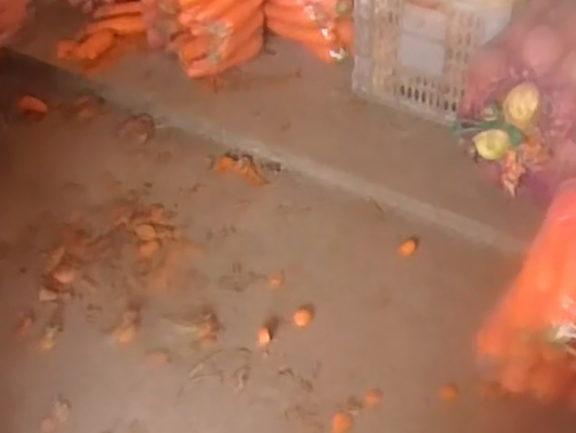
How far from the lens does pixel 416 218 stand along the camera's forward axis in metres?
1.40

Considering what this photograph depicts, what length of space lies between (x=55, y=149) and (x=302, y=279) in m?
0.71

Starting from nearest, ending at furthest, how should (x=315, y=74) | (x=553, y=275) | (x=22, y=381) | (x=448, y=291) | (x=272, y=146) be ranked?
(x=553, y=275)
(x=22, y=381)
(x=448, y=291)
(x=272, y=146)
(x=315, y=74)

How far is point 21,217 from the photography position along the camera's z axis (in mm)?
1528

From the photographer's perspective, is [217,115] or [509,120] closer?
[509,120]

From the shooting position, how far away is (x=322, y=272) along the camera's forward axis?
1330 mm

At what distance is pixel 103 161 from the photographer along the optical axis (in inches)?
64.91

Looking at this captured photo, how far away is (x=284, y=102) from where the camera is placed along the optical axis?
1.75 metres

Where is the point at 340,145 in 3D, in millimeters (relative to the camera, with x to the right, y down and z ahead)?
(110, -148, 1595)

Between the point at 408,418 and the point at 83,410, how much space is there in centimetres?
46.0

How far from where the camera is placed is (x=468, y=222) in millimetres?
1381

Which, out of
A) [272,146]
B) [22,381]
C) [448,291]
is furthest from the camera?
[272,146]

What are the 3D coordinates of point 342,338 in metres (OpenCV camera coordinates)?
(0.086, 0.191, 1.211)

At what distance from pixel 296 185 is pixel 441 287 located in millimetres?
372

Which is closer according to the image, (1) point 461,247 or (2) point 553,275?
(2) point 553,275

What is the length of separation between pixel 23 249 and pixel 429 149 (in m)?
0.82

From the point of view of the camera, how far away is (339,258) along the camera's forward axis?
1.36 m

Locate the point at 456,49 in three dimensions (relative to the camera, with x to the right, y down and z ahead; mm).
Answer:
(338, -336, 1514)

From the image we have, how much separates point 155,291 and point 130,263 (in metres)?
0.09

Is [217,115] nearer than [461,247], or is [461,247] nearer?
[461,247]

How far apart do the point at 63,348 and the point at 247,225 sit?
15.43 inches

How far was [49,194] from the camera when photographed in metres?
1.58

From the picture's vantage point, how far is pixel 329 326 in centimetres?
122.7
